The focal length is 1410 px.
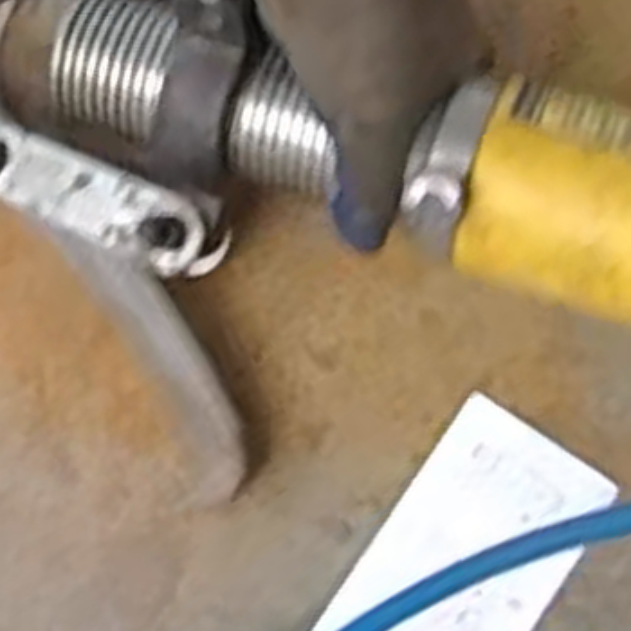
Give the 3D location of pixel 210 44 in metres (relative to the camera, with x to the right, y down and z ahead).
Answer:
(-0.044, -0.114, 0.587)

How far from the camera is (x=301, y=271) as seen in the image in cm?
68.2

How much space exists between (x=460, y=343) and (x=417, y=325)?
0.073 feet

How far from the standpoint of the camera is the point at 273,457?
26.45 inches

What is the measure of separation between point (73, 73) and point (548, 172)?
22.8cm

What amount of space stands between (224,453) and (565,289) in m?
0.172

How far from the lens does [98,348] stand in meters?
0.689

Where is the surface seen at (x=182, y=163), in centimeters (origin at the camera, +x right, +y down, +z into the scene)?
(-5.8, -6.7, 61.5)

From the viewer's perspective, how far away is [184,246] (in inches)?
24.54

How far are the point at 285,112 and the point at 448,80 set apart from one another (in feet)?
0.238

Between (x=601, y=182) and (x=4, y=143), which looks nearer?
(x=601, y=182)

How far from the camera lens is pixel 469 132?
1.874 feet

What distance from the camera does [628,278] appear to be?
56.2 cm

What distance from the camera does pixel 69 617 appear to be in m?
0.669

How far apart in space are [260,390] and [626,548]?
18.3cm

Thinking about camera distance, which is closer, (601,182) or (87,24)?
(601,182)

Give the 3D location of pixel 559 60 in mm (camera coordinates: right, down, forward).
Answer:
(123, -128, 701)

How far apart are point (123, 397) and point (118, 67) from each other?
6.25 inches

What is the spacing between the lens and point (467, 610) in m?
0.651

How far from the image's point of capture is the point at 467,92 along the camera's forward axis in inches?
22.64
